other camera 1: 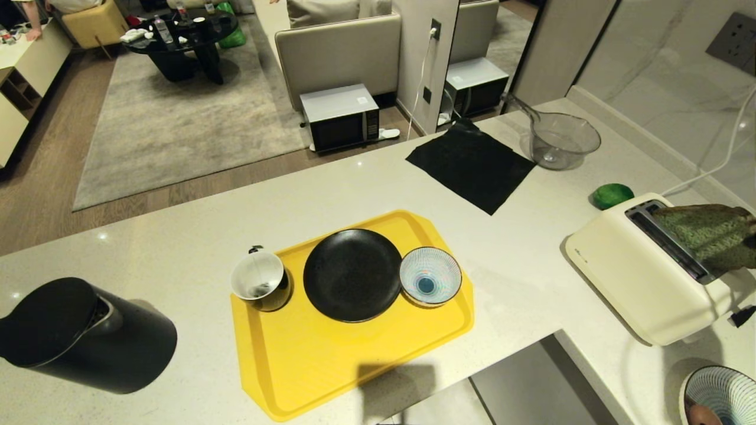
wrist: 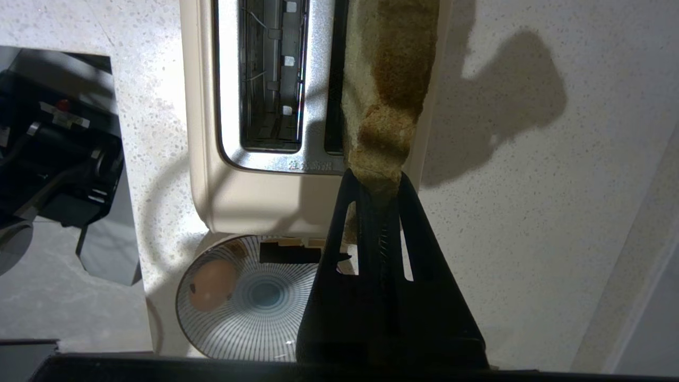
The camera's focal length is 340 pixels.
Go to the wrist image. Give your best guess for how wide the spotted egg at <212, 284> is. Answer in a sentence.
To fit around the spotted egg at <212, 284>, the fingers should spread 41 mm.
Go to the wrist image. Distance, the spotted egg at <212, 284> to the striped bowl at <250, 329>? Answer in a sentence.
The real-world distance between the spotted egg at <212, 284> and the striped bowl at <250, 329> is approximately 79 mm.
